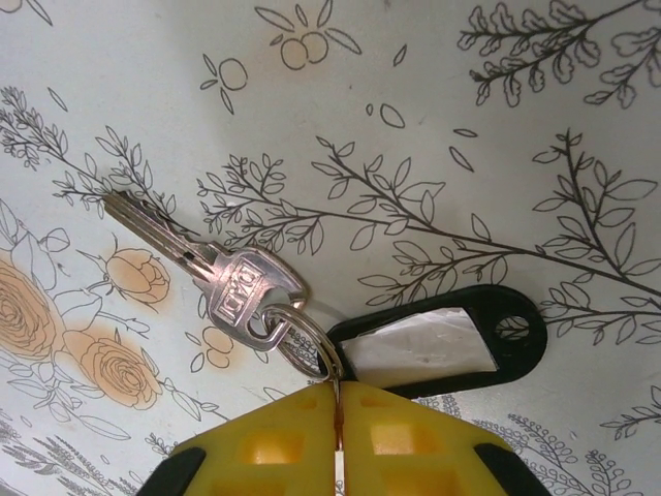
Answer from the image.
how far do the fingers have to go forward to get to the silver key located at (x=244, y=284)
1.2 cm
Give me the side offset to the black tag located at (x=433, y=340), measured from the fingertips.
right 2.0 cm
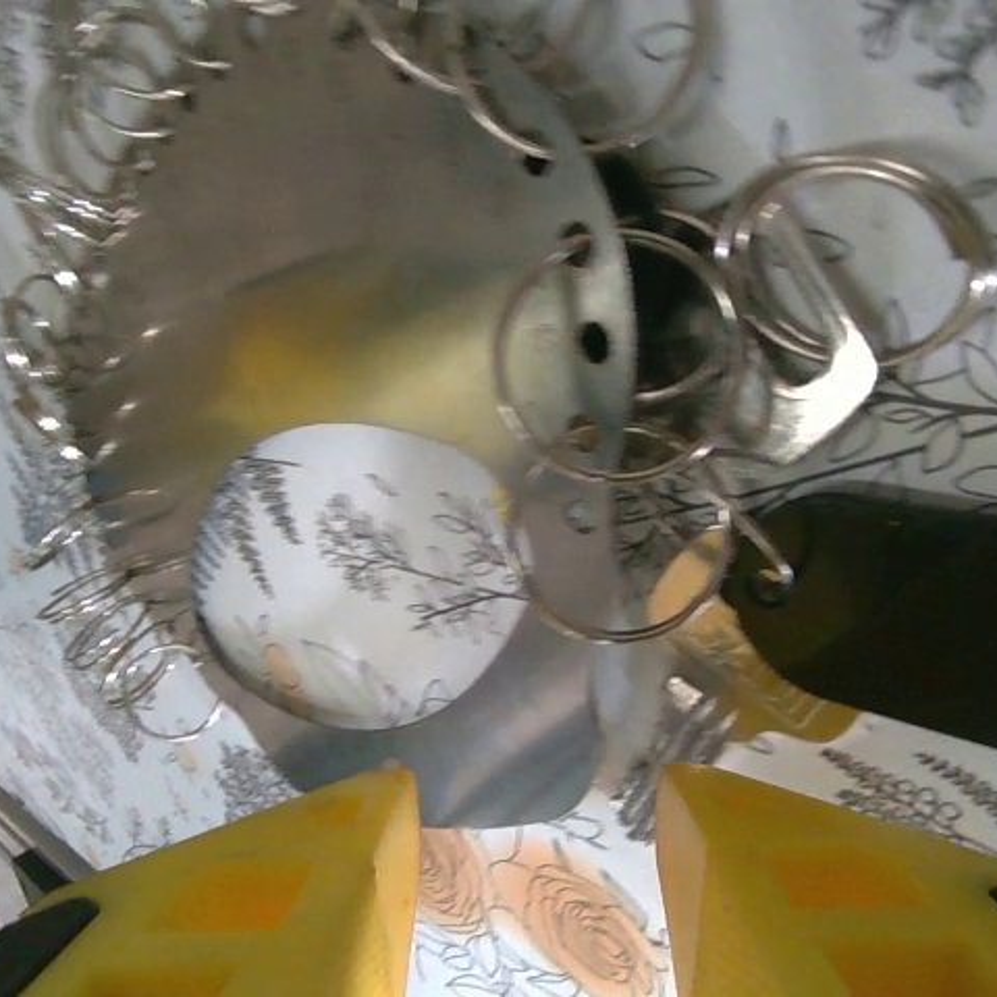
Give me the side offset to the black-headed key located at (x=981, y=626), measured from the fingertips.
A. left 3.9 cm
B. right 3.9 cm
B
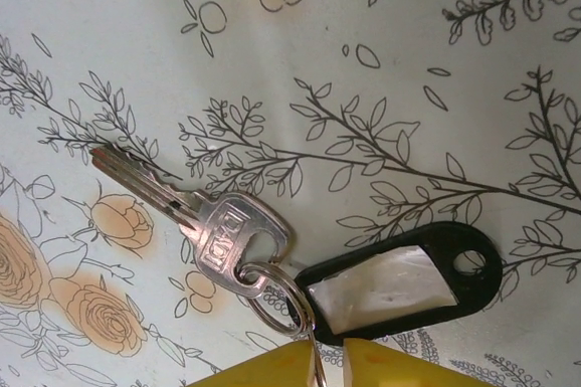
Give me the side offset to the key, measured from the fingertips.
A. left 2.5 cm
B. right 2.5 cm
A
